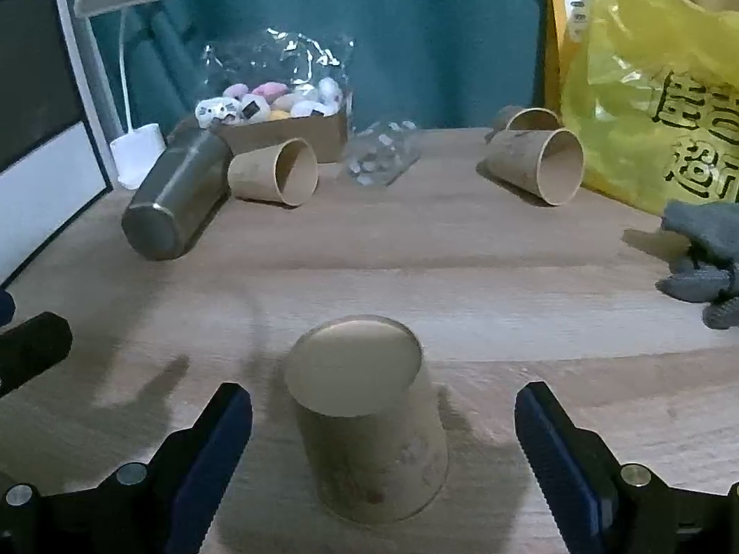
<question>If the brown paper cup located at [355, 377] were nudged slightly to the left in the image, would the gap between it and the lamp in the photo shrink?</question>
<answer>Yes</answer>
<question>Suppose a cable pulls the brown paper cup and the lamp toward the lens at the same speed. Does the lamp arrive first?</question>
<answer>No</answer>
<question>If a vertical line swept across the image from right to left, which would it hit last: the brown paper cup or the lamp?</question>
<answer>The lamp</answer>
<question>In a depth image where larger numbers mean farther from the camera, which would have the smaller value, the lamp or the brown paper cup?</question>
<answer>The brown paper cup</answer>
